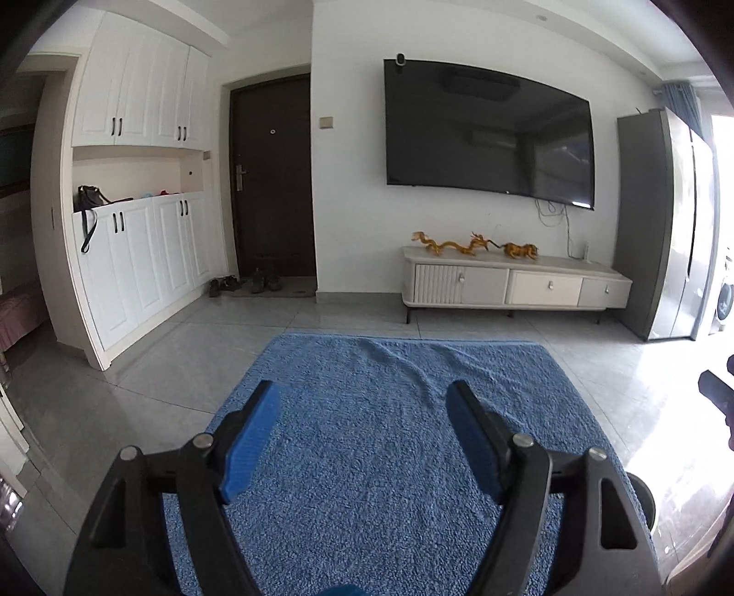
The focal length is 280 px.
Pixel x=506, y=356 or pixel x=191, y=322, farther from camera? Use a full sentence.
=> Between pixel x=506, y=356 and pixel x=191, y=322, the greater distance from the camera belongs to pixel x=191, y=322.
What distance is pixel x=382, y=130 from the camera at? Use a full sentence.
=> The distance from the camera to pixel x=382, y=130 is 5.0 feet.
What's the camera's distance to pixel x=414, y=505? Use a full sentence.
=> From the lens, pixel x=414, y=505 is about 0.8 feet away.
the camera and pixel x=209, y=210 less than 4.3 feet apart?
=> No.
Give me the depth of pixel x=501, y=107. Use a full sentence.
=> From where the picture was taken, pixel x=501, y=107 is about 4.3 feet away.
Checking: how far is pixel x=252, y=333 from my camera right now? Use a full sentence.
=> Pixel x=252, y=333 has a depth from the camera of 5.4 feet.
